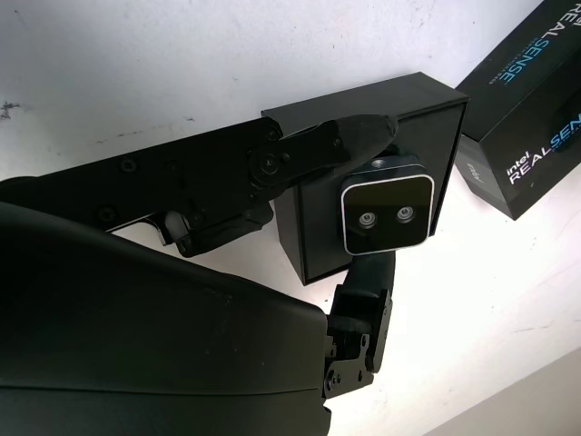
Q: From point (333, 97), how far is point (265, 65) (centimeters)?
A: Roughly 3.5 centimeters.
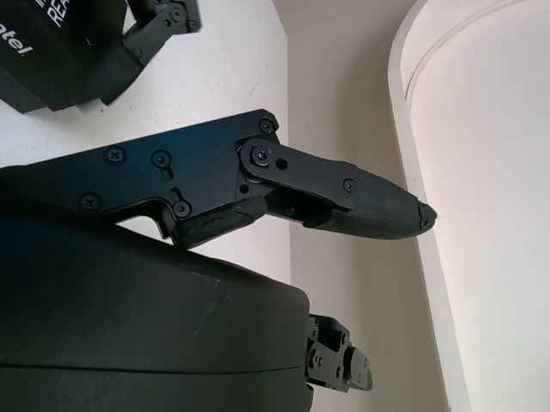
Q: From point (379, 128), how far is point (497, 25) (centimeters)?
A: Roughly 42.1 centimeters.
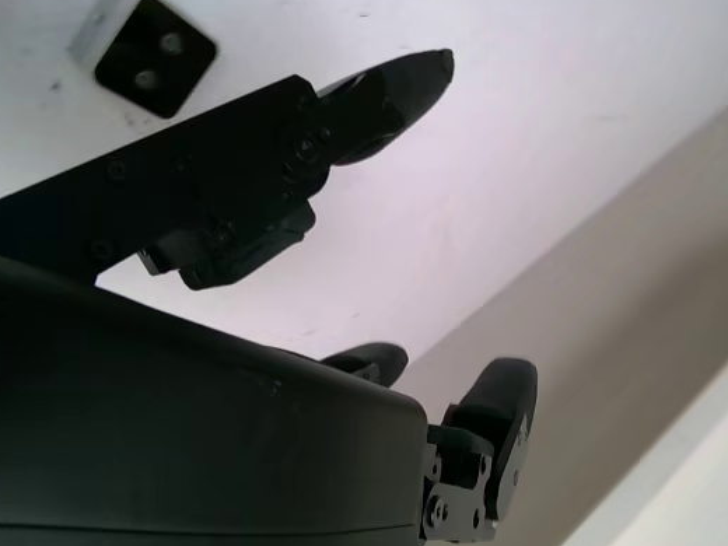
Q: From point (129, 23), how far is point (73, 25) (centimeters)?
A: Roughly 2.9 centimeters.
